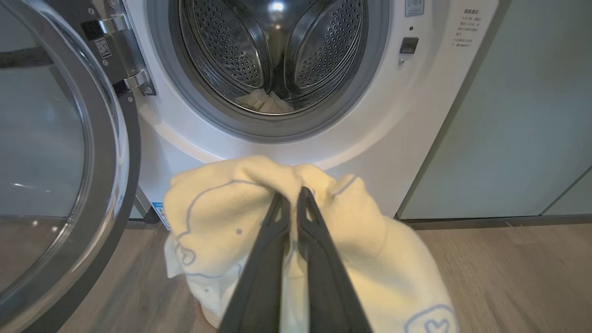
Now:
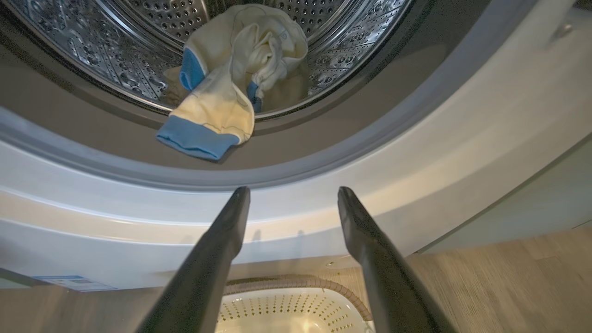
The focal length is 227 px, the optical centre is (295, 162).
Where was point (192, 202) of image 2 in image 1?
[270, 148]
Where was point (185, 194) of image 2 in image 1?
[268, 143]
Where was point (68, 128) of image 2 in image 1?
[227, 111]
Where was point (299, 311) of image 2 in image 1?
hidden
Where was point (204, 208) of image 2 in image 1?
[274, 153]
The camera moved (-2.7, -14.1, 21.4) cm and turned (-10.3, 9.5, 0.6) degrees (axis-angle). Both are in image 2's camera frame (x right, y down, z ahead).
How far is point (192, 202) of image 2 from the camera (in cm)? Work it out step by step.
Match in image 1: (270, 148)
Lens distortion: small
Corrected for the turn = (270, 148) rotated by (10.3, -9.5, -0.6) degrees = (229, 105)
Shift in y = 105 − 202 = -97 px
Pixels from centre = 105 − 162 = -57 px
Depth = (focal length × move down − pixels from centre × move ahead) / shift = (227 × (-14.1) − (-57) × 21.4) / (-97) = (-3200.7 − (-1219.8)) / (-97) = -1980.9 / (-97) = 20.4 cm
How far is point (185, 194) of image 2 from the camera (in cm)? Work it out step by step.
Match in image 1: (268, 143)
Lens distortion: small
Corrected for the turn = (268, 143) rotated by (10.3, -9.5, -0.6) degrees = (227, 100)
Shift in y = 100 − 194 = -94 px
Pixels from centre = 100 − 162 = -62 px
Depth = (focal length × move down − pixels from centre × move ahead) / shift = (227 × (-14.1) − (-62) × 21.4) / (-94) = (-3200.7 − (-1326.8)) / (-94) = -1873.9 / (-94) = 19.9 cm
